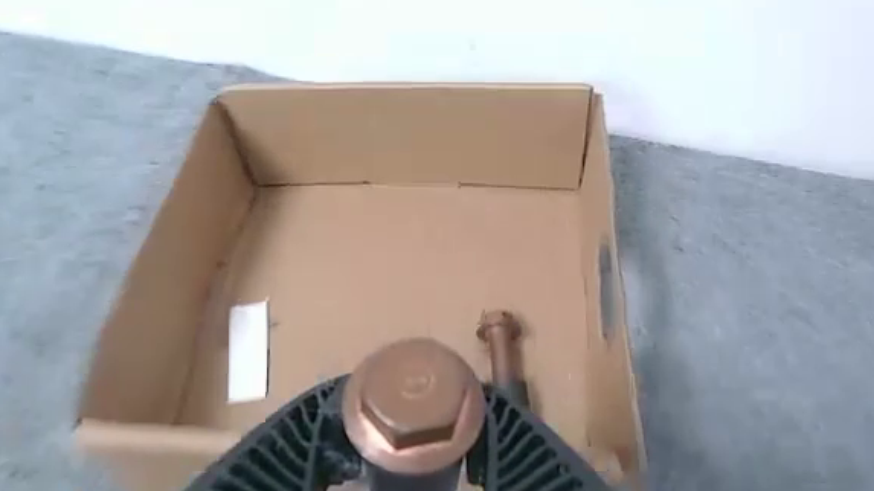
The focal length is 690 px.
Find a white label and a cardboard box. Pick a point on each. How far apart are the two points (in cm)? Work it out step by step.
White label: pixel (247, 317), depth ≈ 33.3 cm
Cardboard box: pixel (386, 211), depth ≈ 37.1 cm
Gap in the image plane ≈ 8.4 cm
Depth gap = 37.1 - 33.3 = 3.8 cm
Distance = √(gap in the image plane² + depth gap²) = √(8.4² + 3.8²) = 9.2 cm
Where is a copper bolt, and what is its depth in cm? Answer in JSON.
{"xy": [499, 328], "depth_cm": 30.6}
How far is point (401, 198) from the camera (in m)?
0.376
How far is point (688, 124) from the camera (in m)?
0.387
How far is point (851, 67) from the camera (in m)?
0.333
